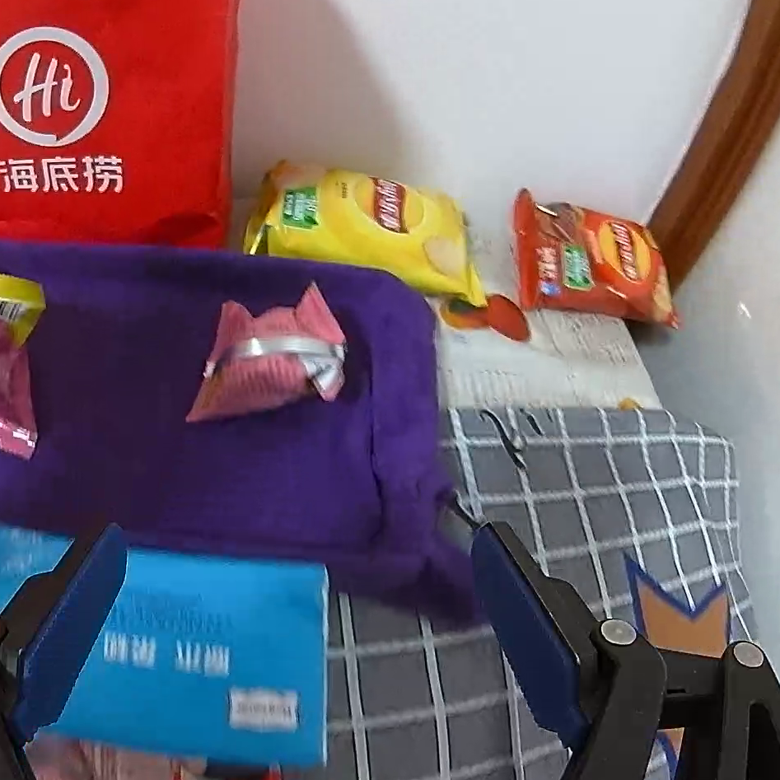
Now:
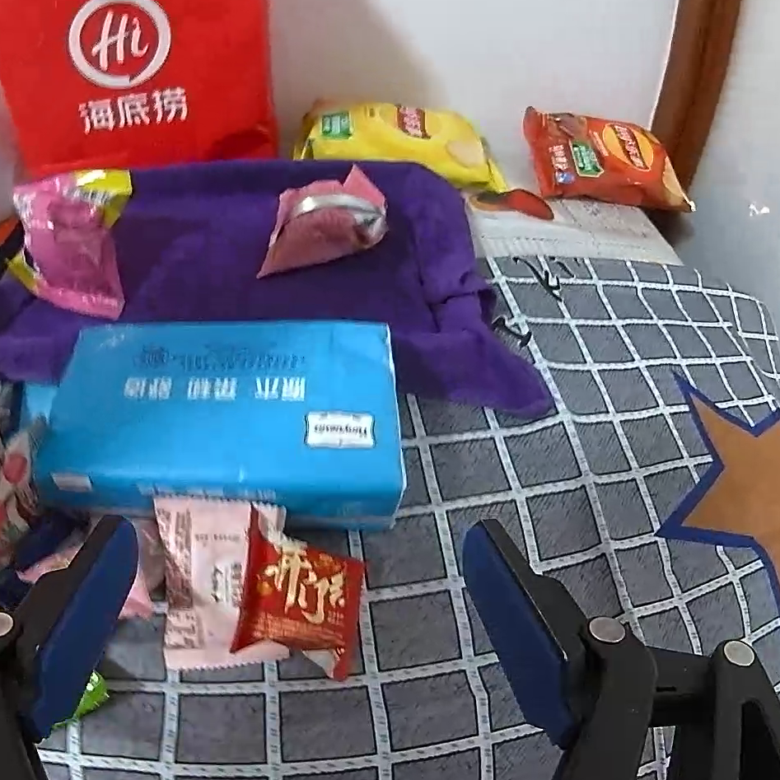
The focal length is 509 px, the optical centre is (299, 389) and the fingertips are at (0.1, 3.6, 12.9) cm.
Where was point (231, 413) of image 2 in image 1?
[150, 682]
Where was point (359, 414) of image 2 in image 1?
[284, 690]
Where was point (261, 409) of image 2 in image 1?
[182, 681]
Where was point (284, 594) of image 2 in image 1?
out of view
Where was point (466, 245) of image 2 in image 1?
[430, 407]
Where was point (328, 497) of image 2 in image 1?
[248, 759]
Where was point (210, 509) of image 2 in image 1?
[134, 753]
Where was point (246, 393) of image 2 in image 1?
[166, 659]
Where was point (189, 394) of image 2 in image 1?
[106, 653]
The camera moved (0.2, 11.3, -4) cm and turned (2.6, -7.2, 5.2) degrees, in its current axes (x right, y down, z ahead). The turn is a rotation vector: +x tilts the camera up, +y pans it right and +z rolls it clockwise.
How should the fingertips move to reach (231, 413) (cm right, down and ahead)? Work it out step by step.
In image 1: (150, 682)
Lens distortion: too large to triangulate
Estimated depth: about 20.3 cm
Right of the camera = (x - centre x) * depth / focal length = (231 - 299) * 20.3 / 509 = -2.7 cm
Down from the camera = (y - centre y) * depth / focal length = (413 - 389) * 20.3 / 509 = 1.0 cm
Offset = (right, down, depth) - fingertips = (-2.7, 1.0, 20.3) - (0.1, 3.6, 12.9) = (-2.8, -2.6, 7.4) cm
Is that point where the fingertips would close? no
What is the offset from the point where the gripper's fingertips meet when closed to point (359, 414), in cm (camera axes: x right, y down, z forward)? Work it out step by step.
In image 1: (284, 690)
Lens distortion: too large to triangulate
Estimated depth: about 20.3 cm
Right of the camera = (x - centre x) * depth / focal length = (359 - 299) * 20.3 / 509 = 2.4 cm
Down from the camera = (y - centre y) * depth / focal length = (414 - 389) * 20.3 / 509 = 1.0 cm
Offset = (right, down, depth) - fingertips = (2.4, 1.0, 20.3) - (0.1, 3.6, 12.9) = (2.3, -2.6, 7.4) cm
Is that point where the fingertips would close? no
